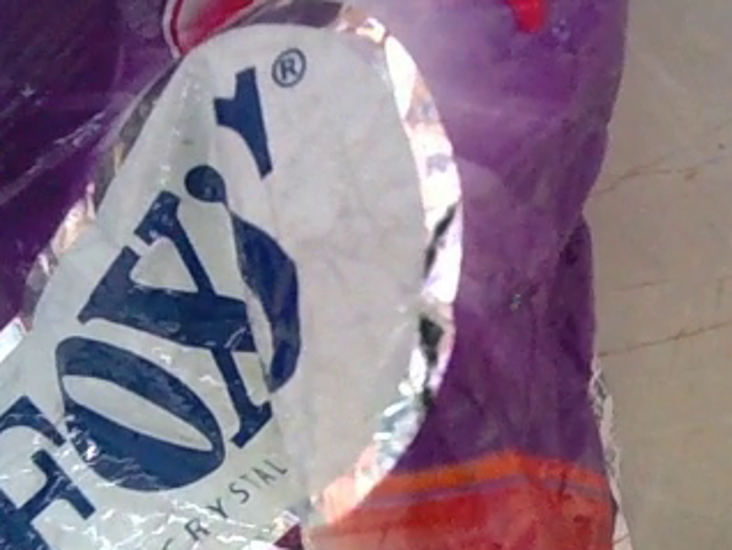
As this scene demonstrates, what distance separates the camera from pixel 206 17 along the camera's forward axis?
0.073 meters

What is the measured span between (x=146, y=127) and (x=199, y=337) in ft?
0.067

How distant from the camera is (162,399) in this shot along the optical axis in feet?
0.300

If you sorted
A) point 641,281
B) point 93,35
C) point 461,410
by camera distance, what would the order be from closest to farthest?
point 461,410 → point 93,35 → point 641,281

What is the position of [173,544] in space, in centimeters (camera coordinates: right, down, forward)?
(-2.0, 2.8, 9.5)

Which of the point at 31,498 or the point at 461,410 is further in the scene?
the point at 31,498

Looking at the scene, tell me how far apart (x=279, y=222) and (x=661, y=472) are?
66 millimetres

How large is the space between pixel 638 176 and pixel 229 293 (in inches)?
1.70

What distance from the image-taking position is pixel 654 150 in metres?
0.090

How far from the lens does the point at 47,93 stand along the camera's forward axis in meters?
0.080

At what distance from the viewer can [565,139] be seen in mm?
61

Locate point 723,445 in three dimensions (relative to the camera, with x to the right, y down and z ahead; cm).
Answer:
(4.1, 2.0, 10.1)

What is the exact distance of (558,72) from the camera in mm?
61

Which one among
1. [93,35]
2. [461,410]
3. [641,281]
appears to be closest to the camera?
[461,410]

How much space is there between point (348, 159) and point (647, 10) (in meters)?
0.042

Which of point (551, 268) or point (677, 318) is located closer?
point (551, 268)

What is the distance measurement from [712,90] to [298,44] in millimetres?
45

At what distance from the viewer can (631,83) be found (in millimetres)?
89

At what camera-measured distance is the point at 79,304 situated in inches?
3.56

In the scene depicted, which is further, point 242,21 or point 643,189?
point 643,189

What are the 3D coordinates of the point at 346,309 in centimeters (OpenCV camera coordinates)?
(-0.1, 0.2, 5.9)

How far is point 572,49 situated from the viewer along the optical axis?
0.061 meters

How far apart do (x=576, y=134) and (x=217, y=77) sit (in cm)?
2.6
